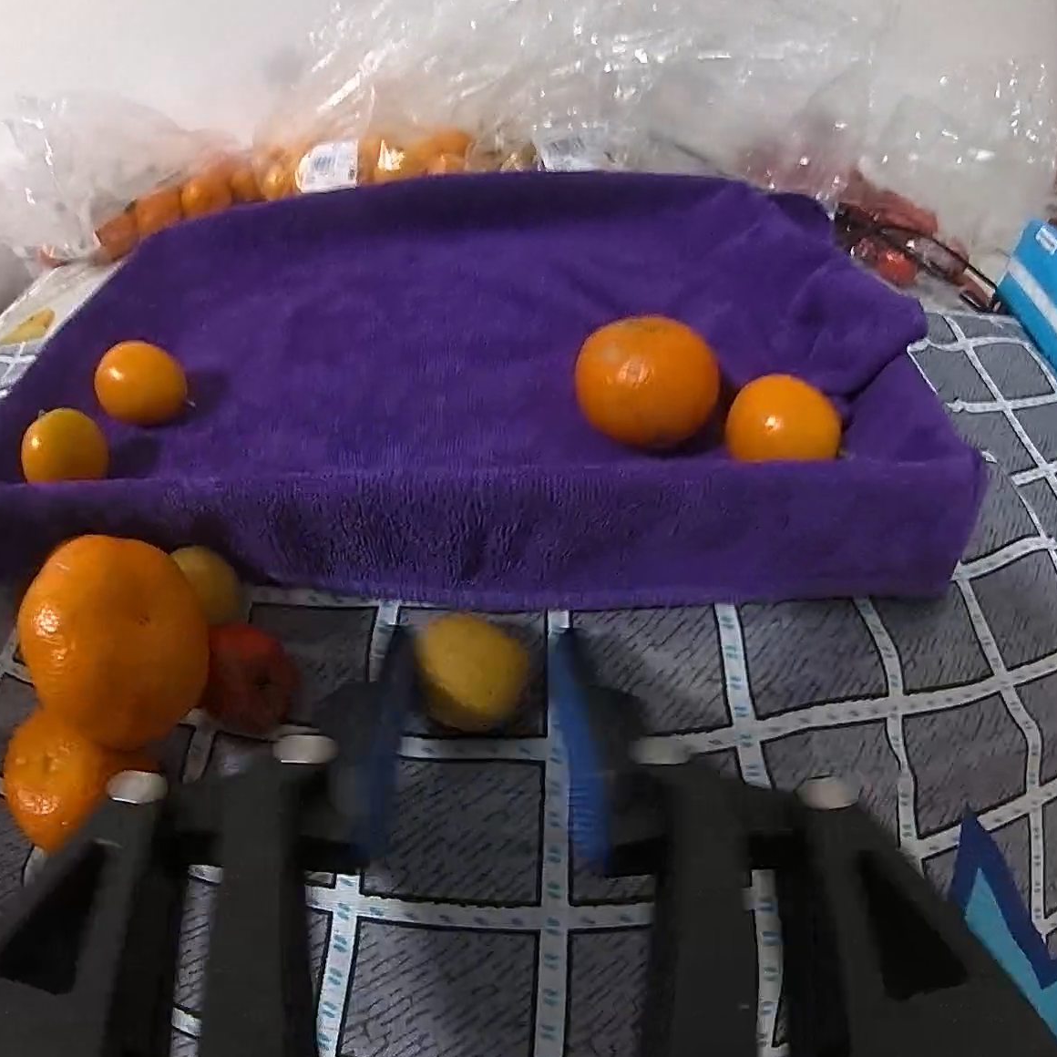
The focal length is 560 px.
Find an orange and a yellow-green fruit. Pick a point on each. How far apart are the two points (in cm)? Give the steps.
Orange: pixel (115, 631), depth ~ 8.2 cm
Yellow-green fruit: pixel (474, 668), depth ~ 10.5 cm
Difference across the image ~ 6.4 cm
Depth difference = 10.5 - 8.2 = 2.3 cm
Total distance = sqrt(difference across the image**2 + depth difference**2) = sqrt(6.4**2 + 2.3**2) = 6.8 cm
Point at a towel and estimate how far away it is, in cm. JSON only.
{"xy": [383, 429], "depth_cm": 17.3}
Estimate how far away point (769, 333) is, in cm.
18.7
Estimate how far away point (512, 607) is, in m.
0.13
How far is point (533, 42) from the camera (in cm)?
26.5
